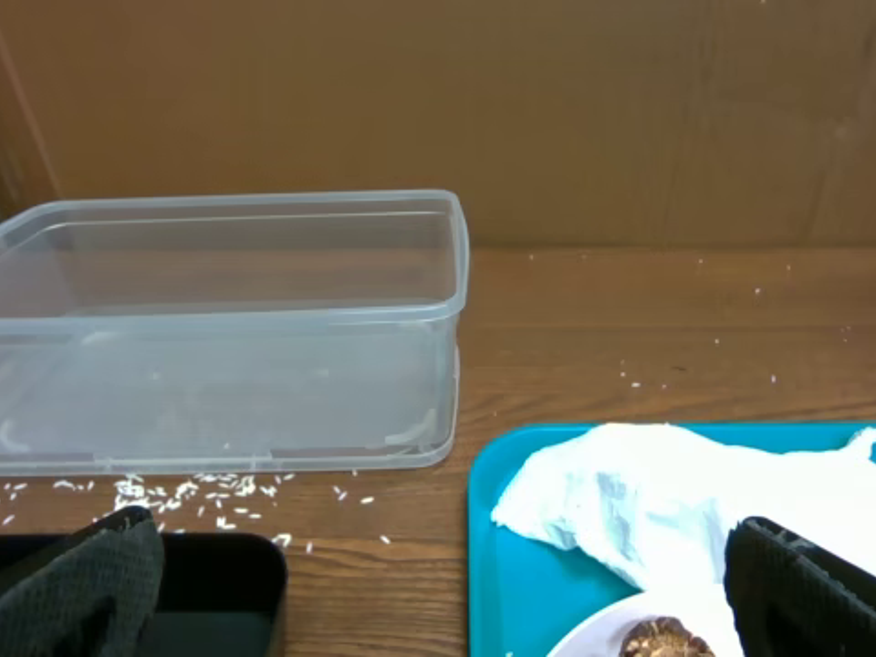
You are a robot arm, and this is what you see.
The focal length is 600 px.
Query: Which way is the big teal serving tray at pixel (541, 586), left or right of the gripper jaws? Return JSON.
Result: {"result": "right"}
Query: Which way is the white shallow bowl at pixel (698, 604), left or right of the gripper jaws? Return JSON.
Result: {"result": "right"}
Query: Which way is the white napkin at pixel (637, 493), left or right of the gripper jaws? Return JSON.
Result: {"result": "right"}
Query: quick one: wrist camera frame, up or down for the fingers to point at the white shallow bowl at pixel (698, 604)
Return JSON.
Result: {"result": "down"}
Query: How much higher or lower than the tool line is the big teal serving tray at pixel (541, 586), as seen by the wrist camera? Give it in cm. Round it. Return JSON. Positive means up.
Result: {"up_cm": -15}
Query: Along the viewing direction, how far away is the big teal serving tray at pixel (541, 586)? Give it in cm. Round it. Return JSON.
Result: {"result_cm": 27}
